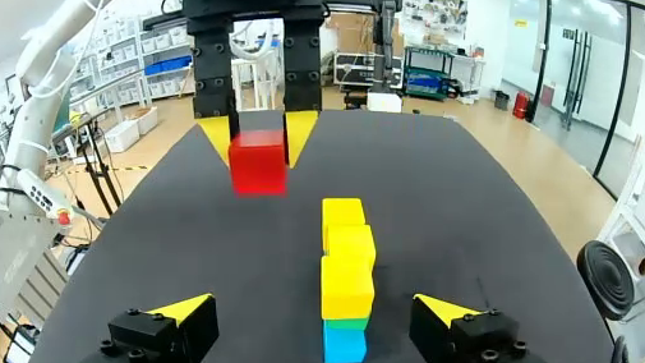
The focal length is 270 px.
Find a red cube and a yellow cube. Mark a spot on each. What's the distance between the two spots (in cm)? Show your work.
Red cube: at (257, 150), depth ≈ 14.4 cm
Yellow cube: at (348, 289), depth ≈ 14.9 cm
Offset in the image plane ≈ 9.3 cm
Depth offset = 14.9 − 14.4 = 0.5 cm
Straight-line distance = √(offset in the image plane² + depth offset²) = √(9.3² + 0.5²) = 9.3 cm
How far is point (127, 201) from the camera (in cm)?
35.8
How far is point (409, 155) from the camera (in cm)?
47.1
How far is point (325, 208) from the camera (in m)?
0.210
